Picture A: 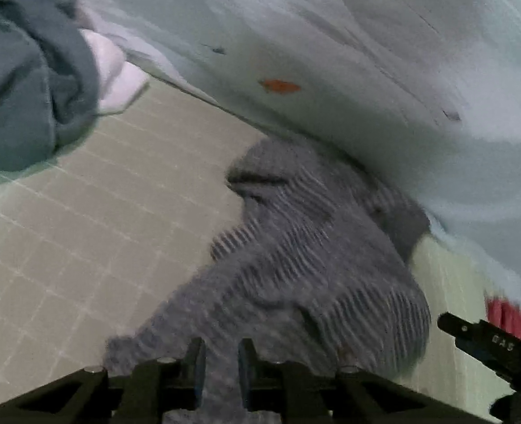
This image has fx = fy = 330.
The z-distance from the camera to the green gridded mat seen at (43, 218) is 11.3 in.
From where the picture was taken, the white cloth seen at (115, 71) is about 18.5 in away.
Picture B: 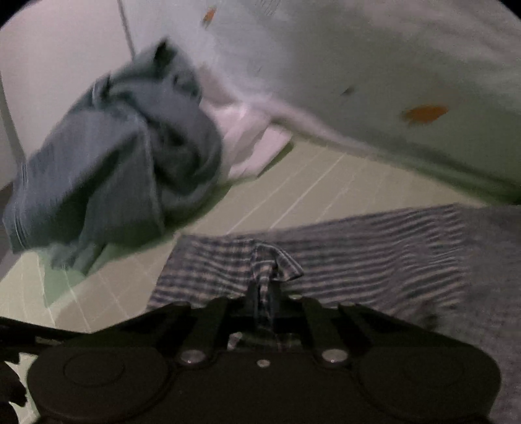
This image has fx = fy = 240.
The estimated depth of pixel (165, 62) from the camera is 13.0 in.
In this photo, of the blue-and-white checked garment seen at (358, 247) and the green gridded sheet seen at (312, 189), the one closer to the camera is the blue-and-white checked garment.
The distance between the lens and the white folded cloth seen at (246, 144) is 15.2 in.
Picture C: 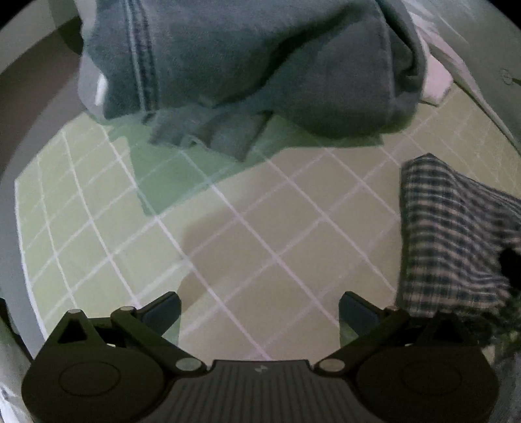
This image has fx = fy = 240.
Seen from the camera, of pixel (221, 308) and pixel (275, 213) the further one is pixel (275, 213).
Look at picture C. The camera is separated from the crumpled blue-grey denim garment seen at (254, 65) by 4.8 in.
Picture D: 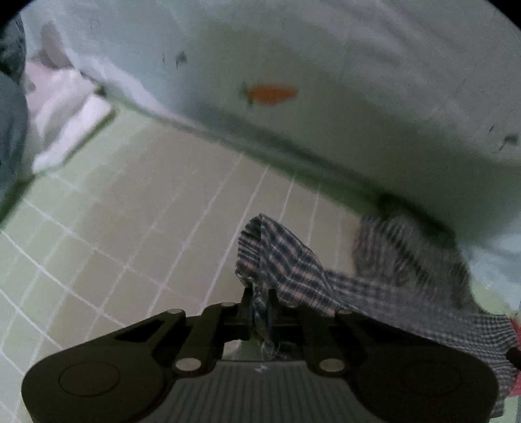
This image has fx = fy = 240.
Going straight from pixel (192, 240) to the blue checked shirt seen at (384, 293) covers 7.9 in.
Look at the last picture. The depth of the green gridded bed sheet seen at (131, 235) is 7.3 in.
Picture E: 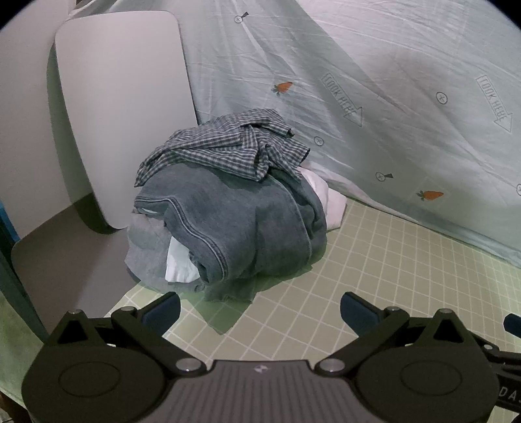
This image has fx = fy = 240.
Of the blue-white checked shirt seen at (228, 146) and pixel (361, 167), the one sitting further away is pixel (361, 167).
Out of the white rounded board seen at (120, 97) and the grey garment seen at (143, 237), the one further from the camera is the white rounded board.
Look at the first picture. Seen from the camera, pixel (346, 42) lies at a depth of 17.8 in.
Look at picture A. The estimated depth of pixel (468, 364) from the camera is 18.1 in.
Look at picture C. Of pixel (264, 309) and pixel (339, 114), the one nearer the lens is pixel (264, 309).
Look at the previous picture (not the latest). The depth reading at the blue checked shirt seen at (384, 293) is 9.1 in.
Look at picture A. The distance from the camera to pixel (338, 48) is 18.1 in.
